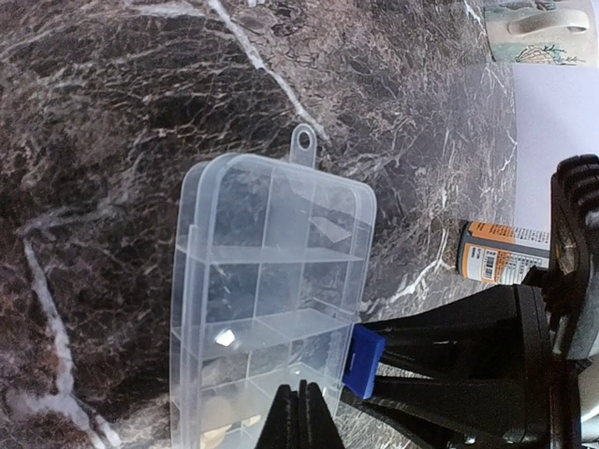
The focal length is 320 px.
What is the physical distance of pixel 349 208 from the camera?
0.110 m

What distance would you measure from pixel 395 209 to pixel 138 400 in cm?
14.6

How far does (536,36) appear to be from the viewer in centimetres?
23.9

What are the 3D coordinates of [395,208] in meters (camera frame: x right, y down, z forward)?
(0.055, -0.009, 0.164)

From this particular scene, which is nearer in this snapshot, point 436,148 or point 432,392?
point 432,392

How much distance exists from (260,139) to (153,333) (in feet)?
0.223

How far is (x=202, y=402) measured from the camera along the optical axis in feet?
0.296

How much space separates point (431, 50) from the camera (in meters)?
0.180

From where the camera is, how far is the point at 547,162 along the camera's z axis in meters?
0.451

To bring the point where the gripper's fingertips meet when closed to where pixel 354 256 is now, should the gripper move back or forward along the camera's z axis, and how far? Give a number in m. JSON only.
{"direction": "forward", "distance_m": 0.018}

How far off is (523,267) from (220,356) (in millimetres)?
237

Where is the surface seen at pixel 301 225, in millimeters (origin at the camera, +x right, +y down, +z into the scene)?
(3, 0, 103)

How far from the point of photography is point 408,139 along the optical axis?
0.544ft

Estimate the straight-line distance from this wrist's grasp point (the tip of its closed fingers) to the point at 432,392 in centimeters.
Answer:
5.0

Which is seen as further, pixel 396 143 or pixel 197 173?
pixel 396 143

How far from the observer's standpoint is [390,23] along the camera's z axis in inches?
5.64

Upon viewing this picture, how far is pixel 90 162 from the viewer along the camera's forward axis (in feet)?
0.218

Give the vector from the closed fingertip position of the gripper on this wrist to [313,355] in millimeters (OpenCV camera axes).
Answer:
(5, -7, 18)

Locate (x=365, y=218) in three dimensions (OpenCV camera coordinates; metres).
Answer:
(0.025, -0.002, 0.108)

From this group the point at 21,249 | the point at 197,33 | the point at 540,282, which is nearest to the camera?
the point at 21,249

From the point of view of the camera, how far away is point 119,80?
0.067 meters

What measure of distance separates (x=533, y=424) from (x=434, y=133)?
0.174 metres

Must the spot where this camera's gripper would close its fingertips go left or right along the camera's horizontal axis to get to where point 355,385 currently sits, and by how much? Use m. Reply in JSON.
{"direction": "right", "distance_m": 0.021}

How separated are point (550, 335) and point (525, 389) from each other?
0.112 feet

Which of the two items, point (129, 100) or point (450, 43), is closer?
point (129, 100)

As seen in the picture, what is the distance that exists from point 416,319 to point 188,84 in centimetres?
12.3

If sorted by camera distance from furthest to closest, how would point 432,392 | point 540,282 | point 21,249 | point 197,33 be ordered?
1. point 540,282
2. point 432,392
3. point 197,33
4. point 21,249
